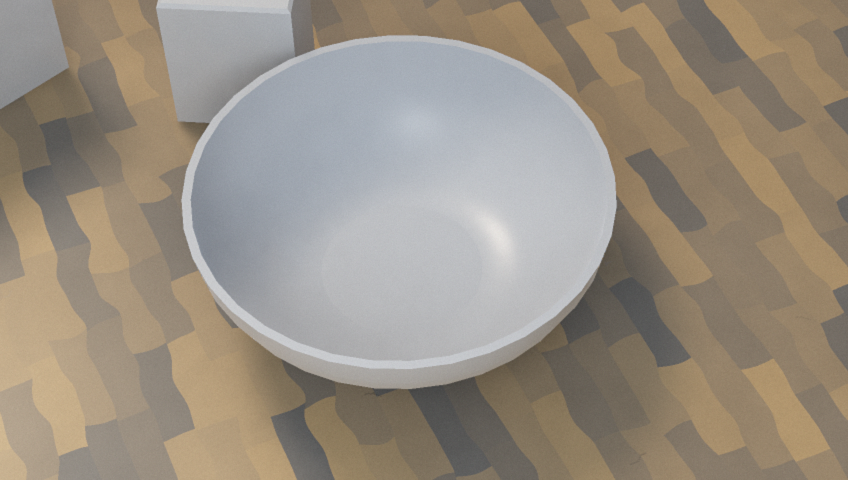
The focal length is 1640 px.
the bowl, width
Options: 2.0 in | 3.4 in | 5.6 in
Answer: 5.6 in
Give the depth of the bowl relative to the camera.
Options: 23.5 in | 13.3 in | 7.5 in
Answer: 23.5 in
